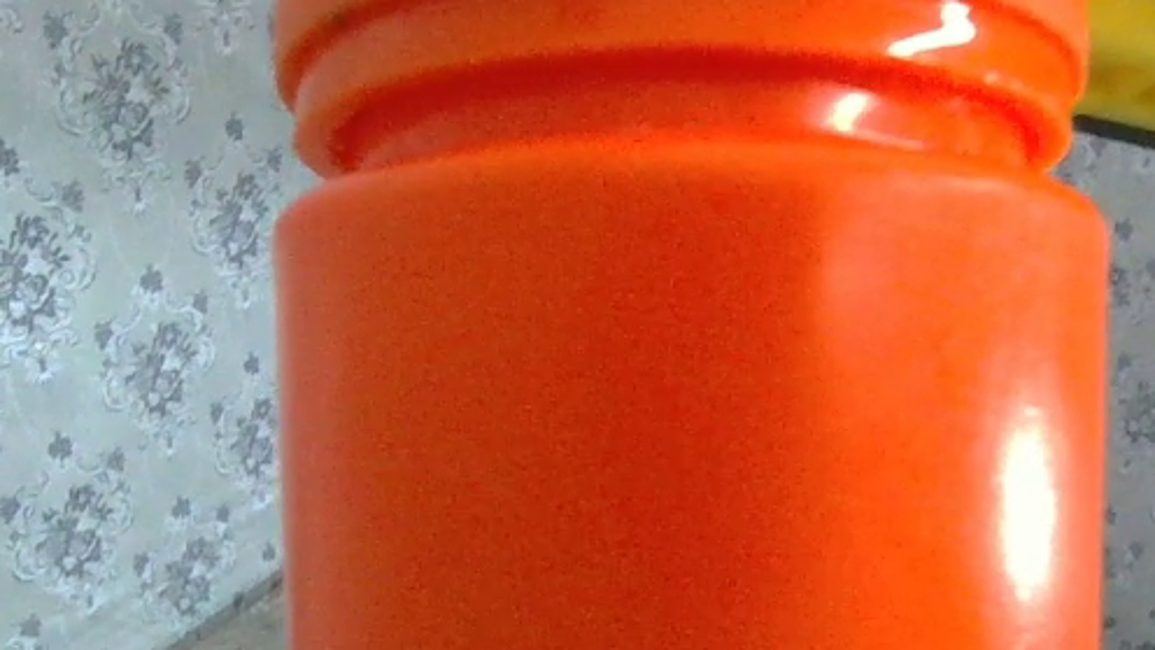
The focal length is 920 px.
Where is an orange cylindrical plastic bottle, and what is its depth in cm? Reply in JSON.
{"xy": [695, 280], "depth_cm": 4.3}
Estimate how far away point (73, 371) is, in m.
0.409
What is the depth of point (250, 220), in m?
0.480
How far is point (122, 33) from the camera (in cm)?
38.5
